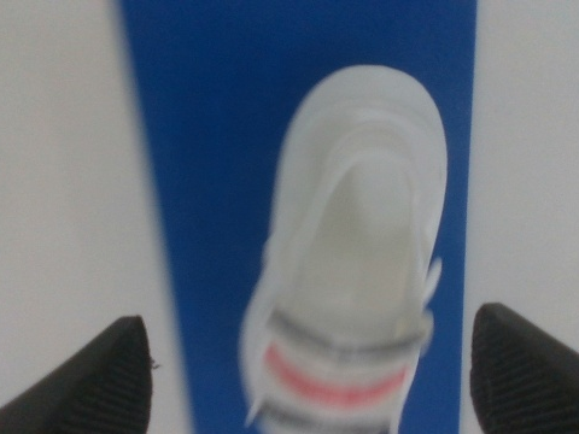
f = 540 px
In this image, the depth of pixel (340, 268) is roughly 182 mm.
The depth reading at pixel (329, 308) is 184 mm.
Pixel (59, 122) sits 189 mm from the camera.
